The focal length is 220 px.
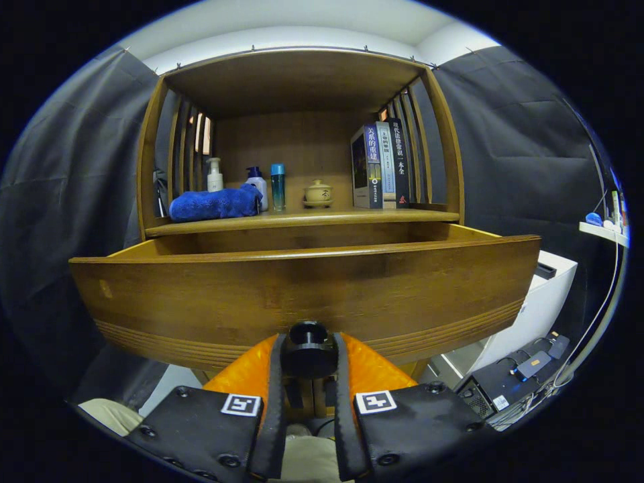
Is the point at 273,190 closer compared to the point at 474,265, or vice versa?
the point at 474,265

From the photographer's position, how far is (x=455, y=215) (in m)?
0.339

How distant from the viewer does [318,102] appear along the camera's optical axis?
55.1 cm

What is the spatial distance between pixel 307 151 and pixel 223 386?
0.697m

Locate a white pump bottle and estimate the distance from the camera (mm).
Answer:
(215, 176), 544 mm

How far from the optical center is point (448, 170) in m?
0.347

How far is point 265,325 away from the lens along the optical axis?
15.4 cm

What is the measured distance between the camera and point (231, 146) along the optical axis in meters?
0.609

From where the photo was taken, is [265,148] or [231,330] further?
[265,148]

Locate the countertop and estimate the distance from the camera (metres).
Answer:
(303, 219), 0.315 metres

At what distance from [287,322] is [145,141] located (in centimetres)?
40.8

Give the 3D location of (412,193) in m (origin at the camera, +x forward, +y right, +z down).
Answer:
(0.502, 0.226, -0.138)

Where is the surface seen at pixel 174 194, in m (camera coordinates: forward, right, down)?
(0.388, -0.315, -0.121)

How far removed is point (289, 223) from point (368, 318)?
0.202m

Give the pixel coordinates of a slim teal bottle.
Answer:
(278, 187)

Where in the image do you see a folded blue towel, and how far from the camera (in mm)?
(215,204), 365 mm

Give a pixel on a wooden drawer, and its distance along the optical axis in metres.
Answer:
(303,288), 0.150 metres

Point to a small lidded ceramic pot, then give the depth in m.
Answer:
[318,194], 0.586 m

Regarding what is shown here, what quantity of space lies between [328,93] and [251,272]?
61.6cm

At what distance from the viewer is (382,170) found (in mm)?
499

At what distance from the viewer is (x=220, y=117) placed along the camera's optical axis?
1.843 feet

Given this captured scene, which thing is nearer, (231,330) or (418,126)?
(231,330)

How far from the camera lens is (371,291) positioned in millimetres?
156
